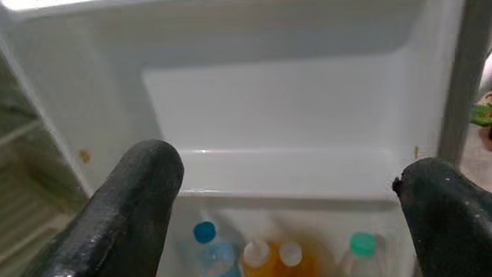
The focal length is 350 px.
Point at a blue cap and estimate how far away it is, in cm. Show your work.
Location: (205, 230)
Edges: (194, 235), (215, 229)
Apparent size = √((215 - 194)² + (235 - 229)²) = 22 px
Actual size ≈ 2.9 cm
Distance = focal length × actual size / apparent size = 350 × 2.9 / 22 = 46.1 cm
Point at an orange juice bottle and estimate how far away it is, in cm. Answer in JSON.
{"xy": [298, 269], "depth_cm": 45.6}
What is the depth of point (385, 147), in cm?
31.6
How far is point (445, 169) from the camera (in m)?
0.086
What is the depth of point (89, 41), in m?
0.311
